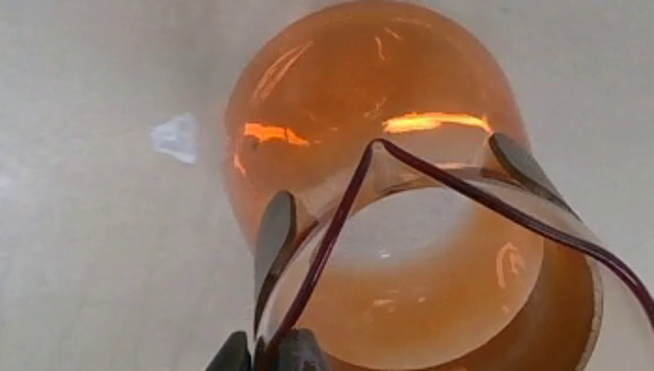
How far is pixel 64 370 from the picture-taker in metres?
0.295

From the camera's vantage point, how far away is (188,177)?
277 millimetres

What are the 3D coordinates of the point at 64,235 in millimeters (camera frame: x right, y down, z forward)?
(-90, 17, 276)

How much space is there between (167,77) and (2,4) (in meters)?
0.054

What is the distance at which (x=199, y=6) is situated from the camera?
25.7 centimetres

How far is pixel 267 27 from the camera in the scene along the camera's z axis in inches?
10.40

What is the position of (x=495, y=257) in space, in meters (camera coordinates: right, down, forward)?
(0.035, 0.015, 0.166)

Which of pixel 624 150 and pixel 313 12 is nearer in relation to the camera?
pixel 313 12

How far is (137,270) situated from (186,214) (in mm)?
27

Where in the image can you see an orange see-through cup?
(375, 109)

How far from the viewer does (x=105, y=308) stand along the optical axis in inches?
11.38

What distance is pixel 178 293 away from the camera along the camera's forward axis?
29.3 cm

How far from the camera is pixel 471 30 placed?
279mm

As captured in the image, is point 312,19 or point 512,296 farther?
point 312,19

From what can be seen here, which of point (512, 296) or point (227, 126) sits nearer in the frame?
point (512, 296)

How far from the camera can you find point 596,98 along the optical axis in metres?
0.299

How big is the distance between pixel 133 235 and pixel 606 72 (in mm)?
180

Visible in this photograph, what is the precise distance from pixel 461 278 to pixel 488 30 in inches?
5.39
